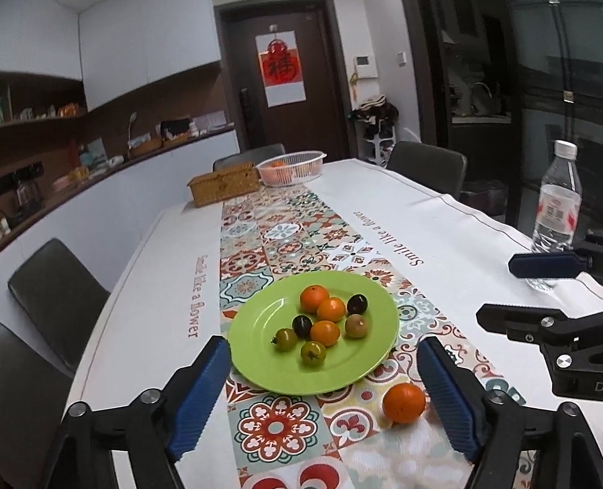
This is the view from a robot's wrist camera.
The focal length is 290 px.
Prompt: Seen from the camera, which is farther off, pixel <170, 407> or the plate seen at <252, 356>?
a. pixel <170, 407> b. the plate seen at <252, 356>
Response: b

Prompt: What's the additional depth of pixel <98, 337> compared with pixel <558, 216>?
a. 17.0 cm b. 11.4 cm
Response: a

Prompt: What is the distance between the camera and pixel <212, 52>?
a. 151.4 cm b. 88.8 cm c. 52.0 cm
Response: a

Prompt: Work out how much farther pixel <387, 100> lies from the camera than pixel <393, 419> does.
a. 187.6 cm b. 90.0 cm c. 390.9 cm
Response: a

